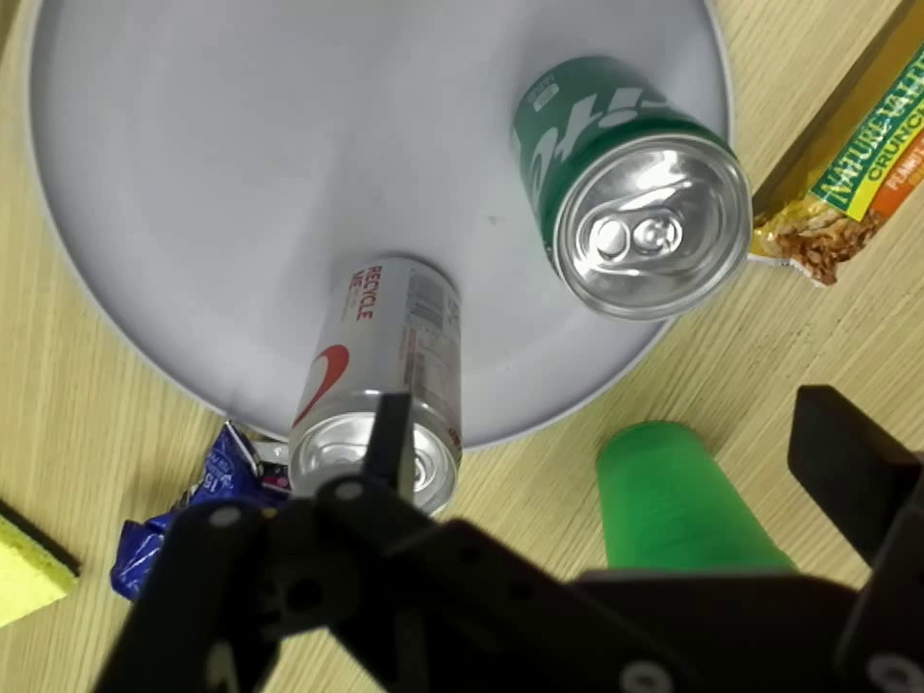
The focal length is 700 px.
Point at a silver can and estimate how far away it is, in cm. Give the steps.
Position in the image: (387, 337)
Endpoints: (310, 371), (460, 391)
Apparent span = √((460 − 310)² + (391 − 371)²) = 151 px
Real span ≈ 5.2 cm
Distance from the camera = focal length × real span ÷ apparent span = 700 × 5.2 ÷ 151 = 24.1 cm
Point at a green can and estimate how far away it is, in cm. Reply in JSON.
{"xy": [619, 173], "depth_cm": 17.8}
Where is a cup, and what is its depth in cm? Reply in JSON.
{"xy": [676, 500], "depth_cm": 30.1}
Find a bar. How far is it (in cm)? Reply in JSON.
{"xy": [908, 145], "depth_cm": 26.0}
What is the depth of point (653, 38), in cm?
25.6
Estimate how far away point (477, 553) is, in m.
0.090
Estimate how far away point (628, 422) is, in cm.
35.5
